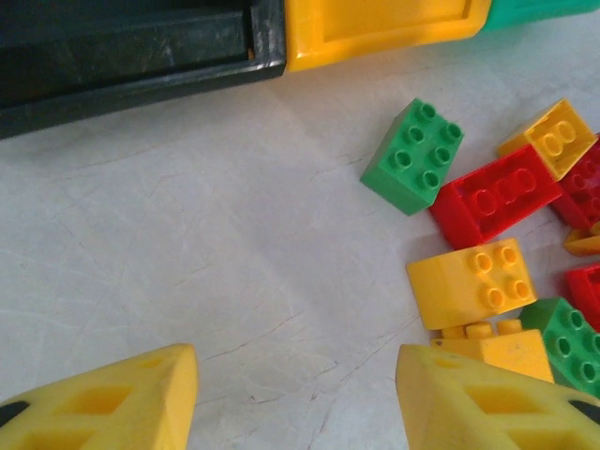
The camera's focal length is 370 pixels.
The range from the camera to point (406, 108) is 18.8 cm.
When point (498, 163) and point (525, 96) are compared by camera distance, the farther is point (525, 96).
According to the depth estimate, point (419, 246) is 18.2 cm from the camera.
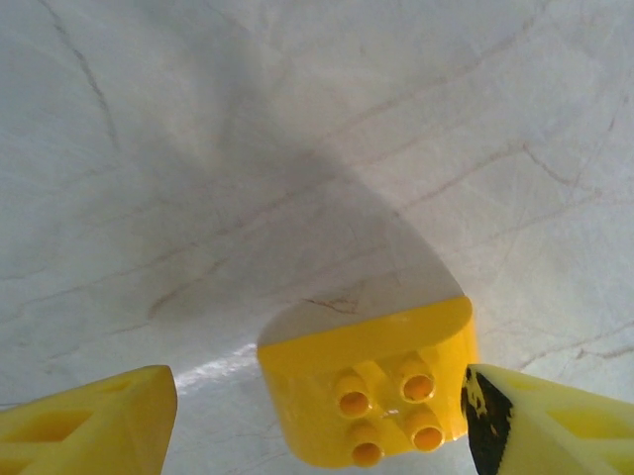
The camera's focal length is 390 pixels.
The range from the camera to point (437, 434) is 10.1 cm.
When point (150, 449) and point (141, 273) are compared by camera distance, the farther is point (141, 273).
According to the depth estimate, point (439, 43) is 9.5 cm from the camera.
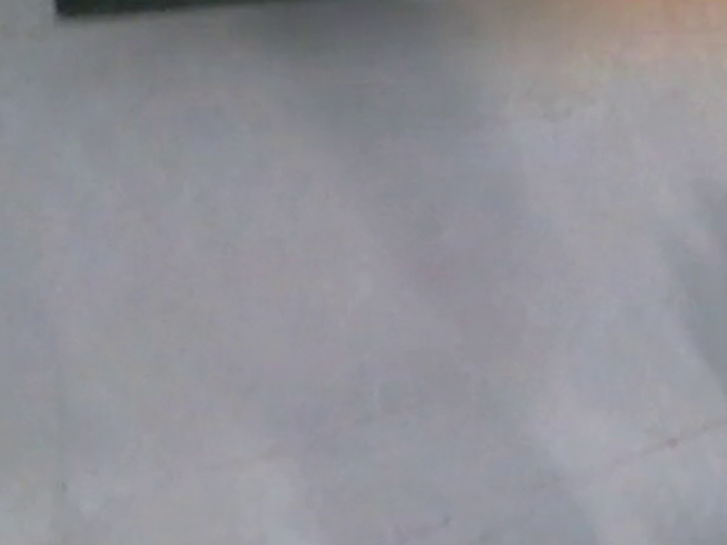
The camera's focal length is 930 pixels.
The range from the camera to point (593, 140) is 22.2 cm.
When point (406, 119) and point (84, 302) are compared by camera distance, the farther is point (406, 119).
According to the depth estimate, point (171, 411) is 17.6 cm from the camera.
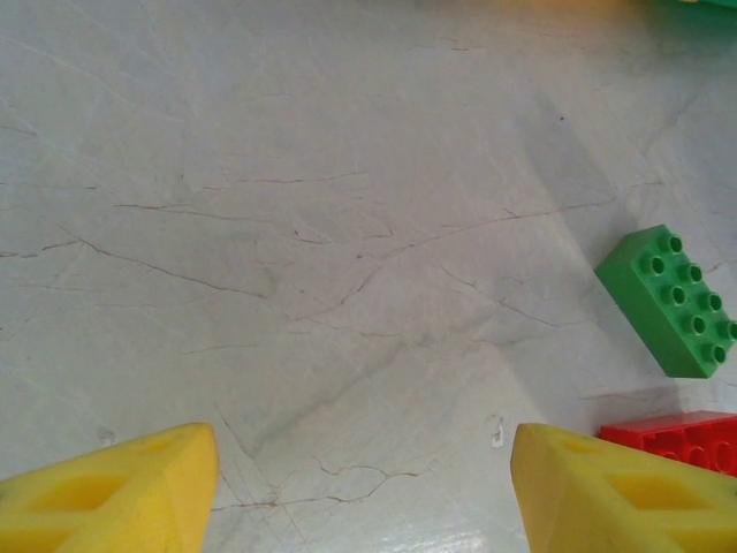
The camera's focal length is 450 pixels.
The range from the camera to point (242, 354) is 15.0 cm.
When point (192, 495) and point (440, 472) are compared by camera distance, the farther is point (440, 472).
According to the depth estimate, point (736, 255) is 24.3 cm from the camera.
